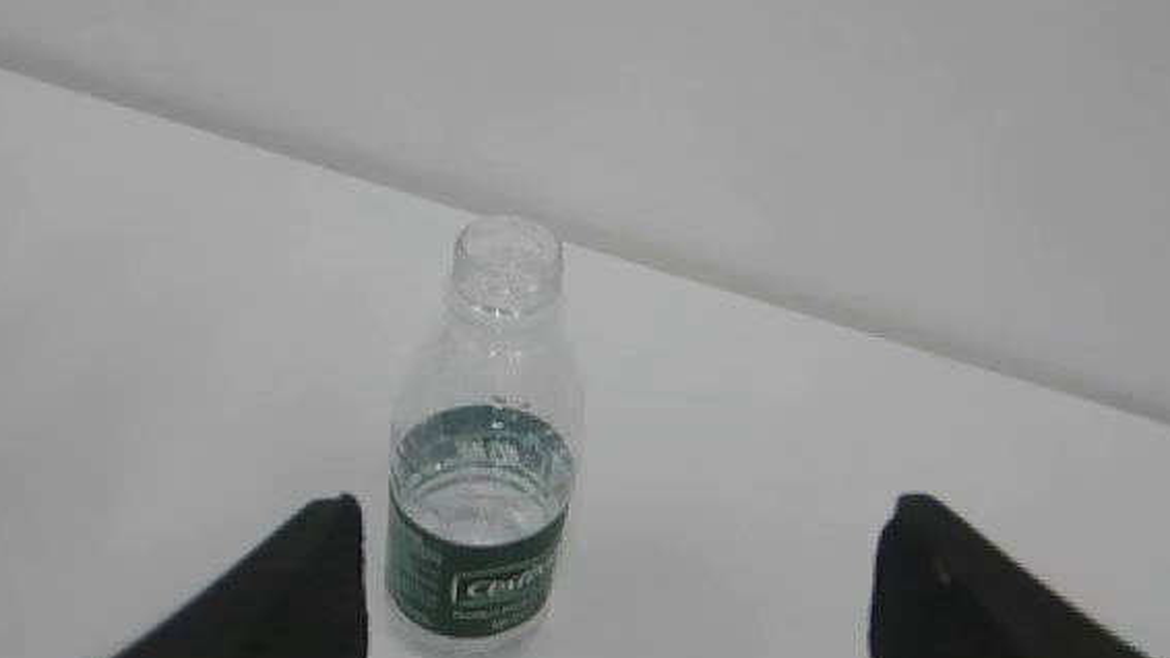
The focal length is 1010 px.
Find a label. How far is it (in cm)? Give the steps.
Pixel: (462, 590)
Opposite edges: (390, 562), (550, 579)
Size in the image = √((550 − 390)² + (579 − 562)²) = 161 px
True size ≈ 5.4 cm
Depth = focal length × true size ÷ size in the image = 1010 × 5.4 ÷ 161 = 33.9 cm
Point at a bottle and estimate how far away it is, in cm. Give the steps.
Pixel: (488, 408)
Opposite edges: (393, 419), (578, 452)
Size in the image = √((578 − 393)² + (452 − 419)²) = 188 px
True size ≈ 5.8 cm
Depth = focal length × true size ÷ size in the image = 1010 × 5.8 ÷ 188 = 31.2 cm
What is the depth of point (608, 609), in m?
0.393
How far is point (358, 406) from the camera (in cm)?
44.9
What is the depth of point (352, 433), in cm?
43.7
